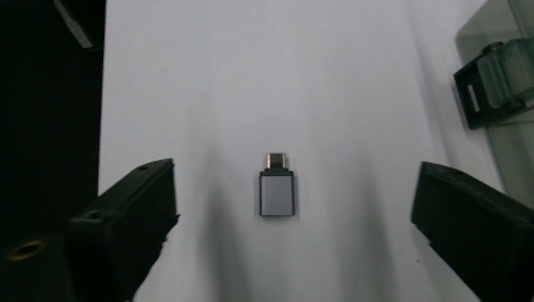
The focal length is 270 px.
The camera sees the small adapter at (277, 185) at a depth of 11 cm.
